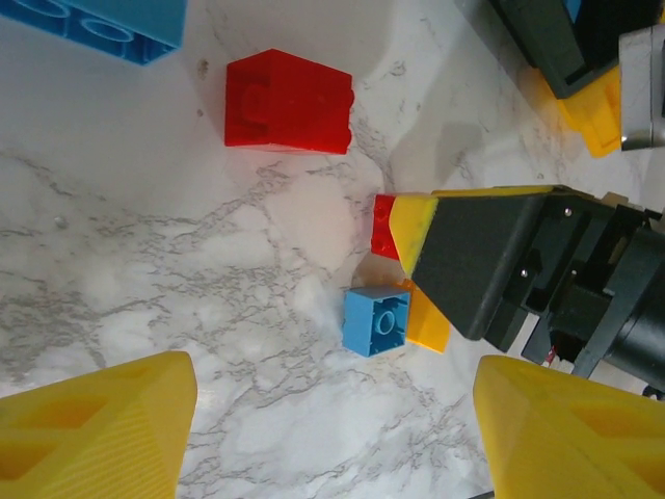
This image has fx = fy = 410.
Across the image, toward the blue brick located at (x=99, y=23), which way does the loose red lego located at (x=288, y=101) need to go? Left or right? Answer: left
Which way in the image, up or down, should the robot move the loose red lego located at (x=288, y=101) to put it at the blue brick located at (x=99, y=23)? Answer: up
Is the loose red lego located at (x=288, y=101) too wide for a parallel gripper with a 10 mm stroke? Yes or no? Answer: yes
